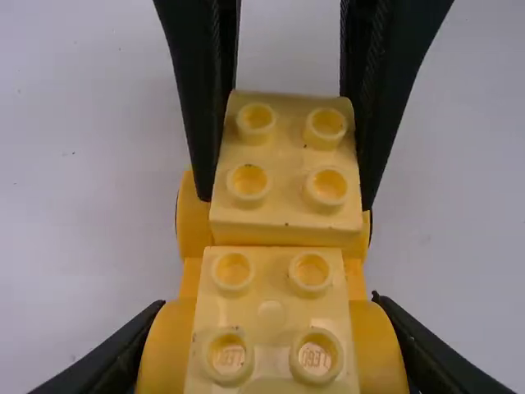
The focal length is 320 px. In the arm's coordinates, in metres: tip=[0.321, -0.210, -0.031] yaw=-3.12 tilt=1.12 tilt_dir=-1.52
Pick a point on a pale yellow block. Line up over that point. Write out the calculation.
Pale yellow block: pixel (272, 309)
Where the gripper would land: (271, 316)
Offset right in the image ≈ 0.003 m
Offset up in the image ≈ -0.010 m (measured parallel to the ground, though from here the point appears above the landing spot)
Image right, in the arm's axes = (cos(yaw), sin(yaw)) = (cos(-3.12), sin(-3.12)) = (-1.000, -0.022)
Image up, in the arm's axes = (-sin(yaw), cos(yaw)) = (0.022, -1.000)
Move = offset right · image right + offset up · image up = 0.003 · (-1.000, -0.022) + (-0.010) · (0.022, -1.000) = (-0.003, 0.010) m
Target = tip + move = (0.321, -0.210) + (-0.003, 0.010) = (0.318, -0.200) m
Distance to move = √((-0.003)² + 0.010²) = 0.010 m
Lined up before the move (within 0.02 m)? 0.010 < 0.02, so yes
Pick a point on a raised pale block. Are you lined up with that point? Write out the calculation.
Raised pale block: pixel (285, 164)
Where the gripper would land: (271, 316)
Offset right in the image ≈ 0.006 m
Offset up in the image ≈ 0.019 m
Image right, in the arm's axes = (cos(yaw), sin(yaw)) = (cos(-3.12), sin(-3.12)) = (-1.000, -0.022)
Image up, in the arm's axes = (-sin(yaw), cos(yaw)) = (0.022, -1.000)
Move = offset right · image right + offset up · image up = 0.006 · (-1.000, -0.022) + 0.019 · (0.022, -1.000) = (-0.006, -0.019) m
Target = tip + move = (0.321, -0.210) + (-0.006, -0.019) = (0.315, -0.229) m
Distance to move = √((-0.006)² + (-0.019)²) = 0.01992 m
Lined up (within 0.02 m)? 0.01992 < 0.02, so yes
